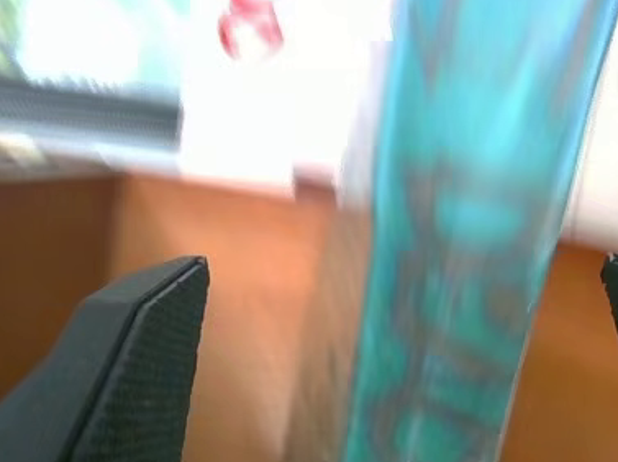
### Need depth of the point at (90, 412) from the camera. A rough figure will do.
6 cm

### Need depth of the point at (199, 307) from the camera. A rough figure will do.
10 cm

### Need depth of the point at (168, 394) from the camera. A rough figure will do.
8 cm

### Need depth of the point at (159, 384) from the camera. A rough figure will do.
8 cm

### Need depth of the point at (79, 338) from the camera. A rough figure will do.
7 cm

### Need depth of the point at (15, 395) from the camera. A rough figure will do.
7 cm

